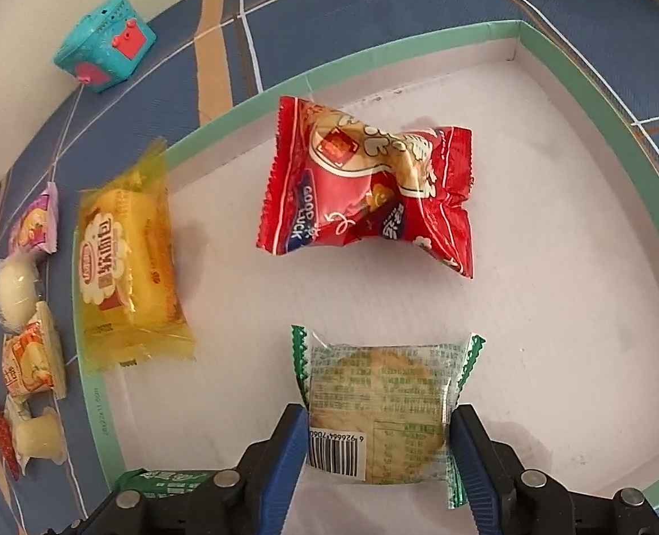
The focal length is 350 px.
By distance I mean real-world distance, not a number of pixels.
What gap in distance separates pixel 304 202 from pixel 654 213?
0.479ft

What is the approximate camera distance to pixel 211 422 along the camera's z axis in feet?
0.493

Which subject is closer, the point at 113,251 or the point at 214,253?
the point at 113,251

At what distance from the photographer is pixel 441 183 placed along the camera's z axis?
0.410 ft

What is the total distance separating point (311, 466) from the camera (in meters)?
0.113

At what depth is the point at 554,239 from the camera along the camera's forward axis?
127 millimetres

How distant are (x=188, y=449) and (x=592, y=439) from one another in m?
0.191

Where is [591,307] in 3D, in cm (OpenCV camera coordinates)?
(10.8, 1.3, 11.5)

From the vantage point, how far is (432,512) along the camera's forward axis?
112 mm

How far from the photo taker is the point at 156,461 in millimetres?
155

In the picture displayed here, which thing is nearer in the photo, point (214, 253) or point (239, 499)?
point (239, 499)

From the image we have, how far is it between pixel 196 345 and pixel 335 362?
0.083 meters

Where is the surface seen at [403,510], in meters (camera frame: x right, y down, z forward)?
(0.028, 0.099, 0.115)

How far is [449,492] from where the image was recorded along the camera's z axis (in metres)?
0.106

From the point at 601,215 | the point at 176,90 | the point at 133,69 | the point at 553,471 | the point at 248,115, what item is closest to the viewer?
the point at 553,471

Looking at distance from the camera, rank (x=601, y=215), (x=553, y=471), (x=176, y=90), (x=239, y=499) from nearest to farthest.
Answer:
(x=239, y=499) < (x=553, y=471) < (x=601, y=215) < (x=176, y=90)

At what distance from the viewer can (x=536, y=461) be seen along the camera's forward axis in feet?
0.345

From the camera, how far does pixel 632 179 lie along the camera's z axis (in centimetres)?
10.9

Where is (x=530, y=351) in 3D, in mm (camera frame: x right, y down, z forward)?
(79, 32, 119)

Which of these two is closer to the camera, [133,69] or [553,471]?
[553,471]

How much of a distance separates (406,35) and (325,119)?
0.130 m

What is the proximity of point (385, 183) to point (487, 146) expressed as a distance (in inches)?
2.80

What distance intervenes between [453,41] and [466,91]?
0.096 ft
